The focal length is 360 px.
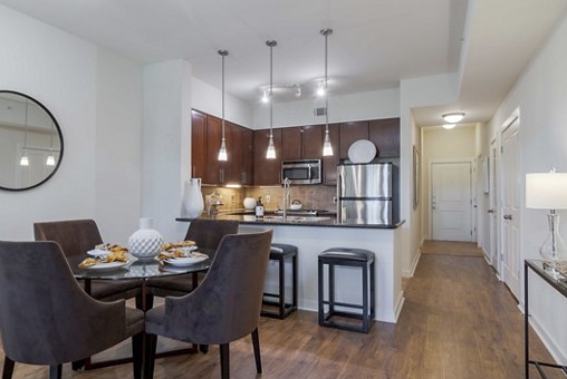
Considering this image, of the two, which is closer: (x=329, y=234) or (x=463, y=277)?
(x=329, y=234)

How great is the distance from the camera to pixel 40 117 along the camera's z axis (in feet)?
11.1

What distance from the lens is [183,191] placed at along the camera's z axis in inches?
170

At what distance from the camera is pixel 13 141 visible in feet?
10.4

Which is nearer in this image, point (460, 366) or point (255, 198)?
point (460, 366)

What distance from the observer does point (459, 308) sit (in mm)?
3762

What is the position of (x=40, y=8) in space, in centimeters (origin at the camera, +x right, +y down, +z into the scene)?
(-218, -163, 315)

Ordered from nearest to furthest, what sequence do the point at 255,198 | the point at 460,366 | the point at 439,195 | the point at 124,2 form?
1. the point at 460,366
2. the point at 124,2
3. the point at 255,198
4. the point at 439,195

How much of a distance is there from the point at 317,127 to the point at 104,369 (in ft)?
15.3

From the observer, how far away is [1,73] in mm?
3096

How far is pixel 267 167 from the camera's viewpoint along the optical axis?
6.30m

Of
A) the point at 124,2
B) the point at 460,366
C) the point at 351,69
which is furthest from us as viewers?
the point at 351,69

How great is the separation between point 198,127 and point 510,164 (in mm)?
3927

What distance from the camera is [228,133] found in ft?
18.8

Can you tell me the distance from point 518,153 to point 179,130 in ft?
12.5

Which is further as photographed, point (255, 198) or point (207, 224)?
point (255, 198)

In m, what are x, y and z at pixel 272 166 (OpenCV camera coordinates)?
(-0.19, -0.40, 6.27)

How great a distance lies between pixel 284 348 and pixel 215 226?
3.73ft

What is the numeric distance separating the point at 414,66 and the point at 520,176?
1826mm

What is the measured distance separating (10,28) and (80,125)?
3.36ft

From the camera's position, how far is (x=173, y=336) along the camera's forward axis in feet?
6.63

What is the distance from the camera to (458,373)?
239 centimetres

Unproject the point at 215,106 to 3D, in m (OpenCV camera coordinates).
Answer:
(-1.04, -1.28, 5.51)
